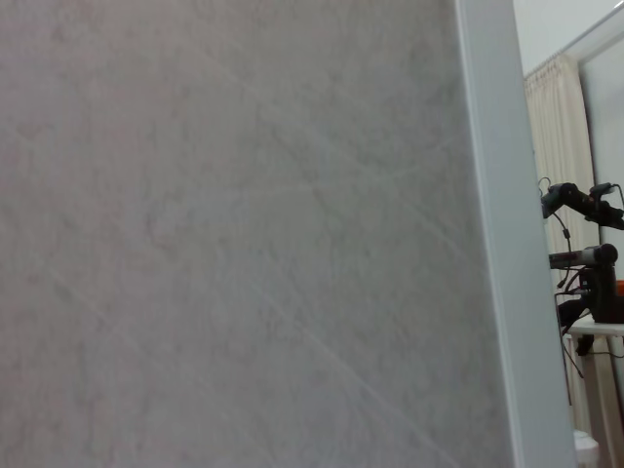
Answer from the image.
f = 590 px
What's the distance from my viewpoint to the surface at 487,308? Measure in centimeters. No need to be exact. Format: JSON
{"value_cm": 56}
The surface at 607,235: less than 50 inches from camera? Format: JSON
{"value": false}
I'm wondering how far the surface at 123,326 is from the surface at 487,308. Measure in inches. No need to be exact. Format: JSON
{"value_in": 13}
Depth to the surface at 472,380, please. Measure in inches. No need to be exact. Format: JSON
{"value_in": 22}
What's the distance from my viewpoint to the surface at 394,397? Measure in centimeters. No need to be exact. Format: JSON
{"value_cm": 54}
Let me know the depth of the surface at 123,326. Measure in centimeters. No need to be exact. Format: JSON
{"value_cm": 51}
